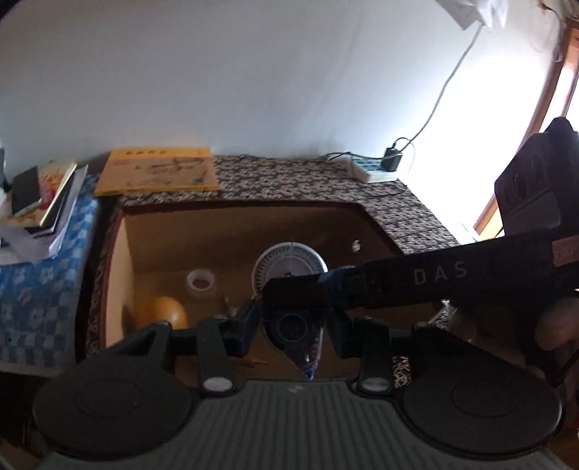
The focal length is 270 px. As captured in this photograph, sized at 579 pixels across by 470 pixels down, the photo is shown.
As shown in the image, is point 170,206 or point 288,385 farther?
point 170,206

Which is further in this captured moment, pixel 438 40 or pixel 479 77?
pixel 479 77

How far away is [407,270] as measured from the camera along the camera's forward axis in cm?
8.3

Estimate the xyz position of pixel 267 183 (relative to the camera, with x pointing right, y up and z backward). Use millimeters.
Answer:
(-65, 122, -568)

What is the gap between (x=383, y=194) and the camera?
686mm

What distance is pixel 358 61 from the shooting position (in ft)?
1.85

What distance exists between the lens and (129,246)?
0.27m

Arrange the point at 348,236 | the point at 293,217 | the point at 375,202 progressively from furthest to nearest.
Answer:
the point at 375,202 > the point at 348,236 > the point at 293,217

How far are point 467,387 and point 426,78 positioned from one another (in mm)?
884

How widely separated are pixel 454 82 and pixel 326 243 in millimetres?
786

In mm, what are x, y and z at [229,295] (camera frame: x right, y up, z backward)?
(-84, -68, -321)

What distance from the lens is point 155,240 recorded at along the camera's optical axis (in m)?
0.28

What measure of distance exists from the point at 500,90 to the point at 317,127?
87.6cm

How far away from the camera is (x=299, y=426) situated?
0.05 m

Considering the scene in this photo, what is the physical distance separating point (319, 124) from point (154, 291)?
0.57 m

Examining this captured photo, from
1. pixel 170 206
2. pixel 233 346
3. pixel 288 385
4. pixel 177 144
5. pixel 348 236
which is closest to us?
pixel 288 385

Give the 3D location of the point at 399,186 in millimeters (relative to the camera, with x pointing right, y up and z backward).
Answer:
(304, 163, -761)

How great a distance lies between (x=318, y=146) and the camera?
2.330 ft

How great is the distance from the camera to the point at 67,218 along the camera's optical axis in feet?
1.11

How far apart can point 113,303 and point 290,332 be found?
0.15 meters

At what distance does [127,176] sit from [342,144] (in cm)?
56.2

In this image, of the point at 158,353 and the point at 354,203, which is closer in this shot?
the point at 158,353

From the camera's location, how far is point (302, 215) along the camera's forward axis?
0.35 meters
